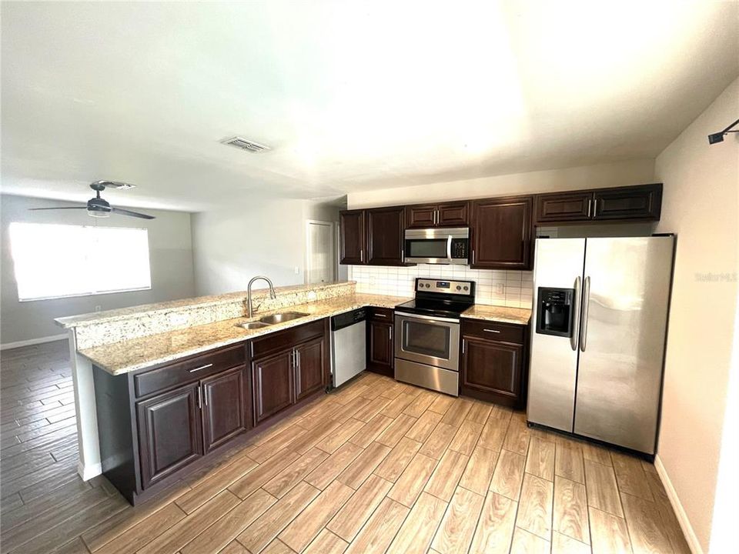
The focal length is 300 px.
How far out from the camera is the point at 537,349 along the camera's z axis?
2.64m

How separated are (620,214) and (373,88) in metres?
2.46

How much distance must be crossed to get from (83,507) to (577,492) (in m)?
3.13

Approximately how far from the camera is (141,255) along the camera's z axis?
21.8 feet

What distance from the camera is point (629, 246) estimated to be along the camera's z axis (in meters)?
2.25

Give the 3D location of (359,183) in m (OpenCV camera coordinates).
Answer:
(-0.12, -1.21, 3.94)

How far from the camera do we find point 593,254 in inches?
93.4

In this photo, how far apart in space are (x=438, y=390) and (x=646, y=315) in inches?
76.3

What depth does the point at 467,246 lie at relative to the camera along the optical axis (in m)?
3.37

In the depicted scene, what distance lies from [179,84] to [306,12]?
88 cm

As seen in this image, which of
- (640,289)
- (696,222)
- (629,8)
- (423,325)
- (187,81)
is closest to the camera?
(629,8)

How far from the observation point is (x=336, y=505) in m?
1.89

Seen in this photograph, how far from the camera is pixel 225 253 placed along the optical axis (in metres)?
6.74

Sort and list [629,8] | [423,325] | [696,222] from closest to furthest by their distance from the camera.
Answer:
1. [629,8]
2. [696,222]
3. [423,325]

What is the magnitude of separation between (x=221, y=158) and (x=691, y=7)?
3088 millimetres

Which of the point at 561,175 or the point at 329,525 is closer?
the point at 329,525

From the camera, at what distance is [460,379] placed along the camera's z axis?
320 centimetres

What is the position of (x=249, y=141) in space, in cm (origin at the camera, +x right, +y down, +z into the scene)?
(-93, -106, 237)

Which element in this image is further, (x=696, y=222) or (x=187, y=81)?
(x=696, y=222)

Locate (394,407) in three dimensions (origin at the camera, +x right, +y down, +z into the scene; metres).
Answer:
(0.25, 1.31, 3.05)

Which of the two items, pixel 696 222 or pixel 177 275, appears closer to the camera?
pixel 696 222

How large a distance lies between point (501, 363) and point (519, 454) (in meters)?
0.82

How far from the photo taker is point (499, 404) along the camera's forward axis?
3055 mm
